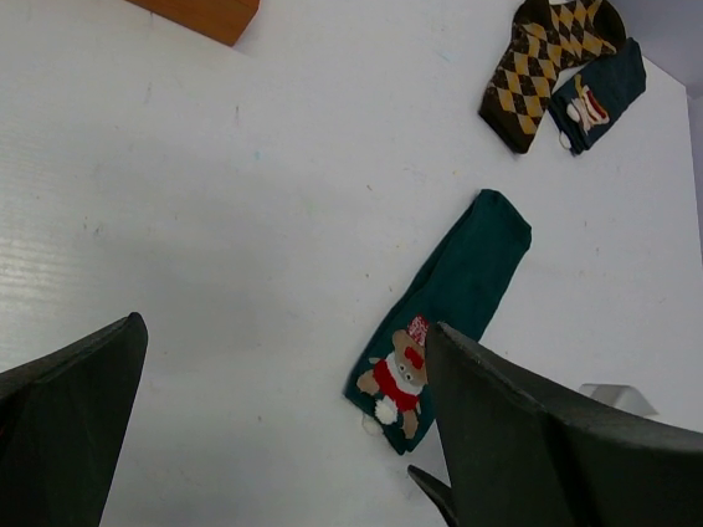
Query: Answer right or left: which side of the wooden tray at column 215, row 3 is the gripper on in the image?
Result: right
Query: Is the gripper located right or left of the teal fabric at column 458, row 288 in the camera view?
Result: left
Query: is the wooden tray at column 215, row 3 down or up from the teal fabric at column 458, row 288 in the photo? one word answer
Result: up
